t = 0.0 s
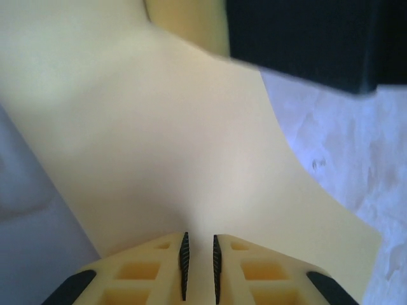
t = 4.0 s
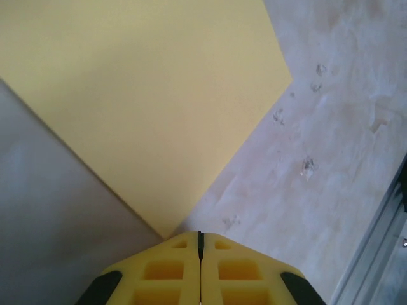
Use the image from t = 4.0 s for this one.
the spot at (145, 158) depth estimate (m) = 0.083
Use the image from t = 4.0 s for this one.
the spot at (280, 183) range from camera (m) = 0.128
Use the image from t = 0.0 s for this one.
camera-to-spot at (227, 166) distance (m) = 0.108
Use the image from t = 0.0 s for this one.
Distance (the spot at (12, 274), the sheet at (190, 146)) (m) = 0.066
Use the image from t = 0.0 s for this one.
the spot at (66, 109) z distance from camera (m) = 0.072
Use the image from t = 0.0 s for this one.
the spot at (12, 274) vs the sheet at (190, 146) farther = sheet at (190, 146)
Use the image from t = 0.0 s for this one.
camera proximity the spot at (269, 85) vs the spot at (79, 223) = spot at (79, 223)
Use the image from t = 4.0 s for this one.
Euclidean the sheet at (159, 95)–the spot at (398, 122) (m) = 0.244
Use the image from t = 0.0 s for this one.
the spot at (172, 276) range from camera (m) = 0.063
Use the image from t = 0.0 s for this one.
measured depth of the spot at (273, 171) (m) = 0.125
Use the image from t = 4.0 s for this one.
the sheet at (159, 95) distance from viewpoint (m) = 0.084
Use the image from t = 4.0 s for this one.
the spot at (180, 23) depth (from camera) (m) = 0.086
